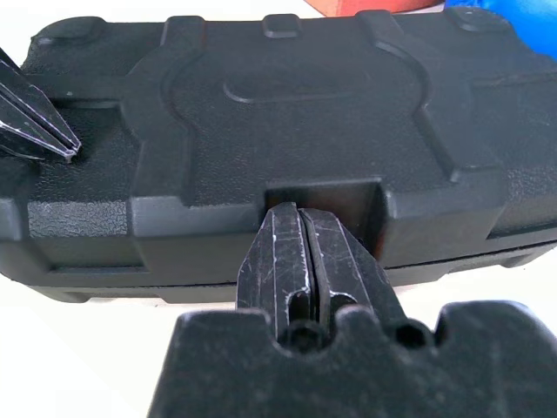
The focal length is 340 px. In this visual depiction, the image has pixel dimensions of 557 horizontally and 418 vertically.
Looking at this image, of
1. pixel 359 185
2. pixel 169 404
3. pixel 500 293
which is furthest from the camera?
pixel 500 293

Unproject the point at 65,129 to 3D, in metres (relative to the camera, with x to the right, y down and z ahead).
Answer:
(-0.067, -0.025, 0.109)

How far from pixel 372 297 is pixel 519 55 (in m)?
0.148

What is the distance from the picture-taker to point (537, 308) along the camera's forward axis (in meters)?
0.140

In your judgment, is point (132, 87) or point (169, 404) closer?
point (169, 404)

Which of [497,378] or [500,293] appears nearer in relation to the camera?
[497,378]

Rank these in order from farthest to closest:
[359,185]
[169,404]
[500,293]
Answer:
[500,293] → [359,185] → [169,404]

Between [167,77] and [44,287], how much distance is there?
9.0 centimetres

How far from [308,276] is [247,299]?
0.040 feet

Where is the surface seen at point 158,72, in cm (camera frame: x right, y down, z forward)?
(-4.6, -5.3, 13.5)

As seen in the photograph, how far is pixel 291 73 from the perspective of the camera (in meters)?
0.139

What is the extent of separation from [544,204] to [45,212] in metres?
0.158

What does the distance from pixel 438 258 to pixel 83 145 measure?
0.125m

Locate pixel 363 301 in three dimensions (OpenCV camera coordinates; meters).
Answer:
(0.015, 0.017, 0.061)

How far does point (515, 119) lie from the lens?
0.122 meters

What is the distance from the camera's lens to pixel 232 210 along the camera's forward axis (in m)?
0.099

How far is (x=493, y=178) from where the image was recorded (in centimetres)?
10.6

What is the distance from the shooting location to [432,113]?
0.123m

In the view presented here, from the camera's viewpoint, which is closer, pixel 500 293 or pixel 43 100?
pixel 43 100

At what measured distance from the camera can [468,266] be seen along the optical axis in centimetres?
13.5

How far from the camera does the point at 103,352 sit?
12.0 centimetres

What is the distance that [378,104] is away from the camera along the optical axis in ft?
0.415

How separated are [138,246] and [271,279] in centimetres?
5.4
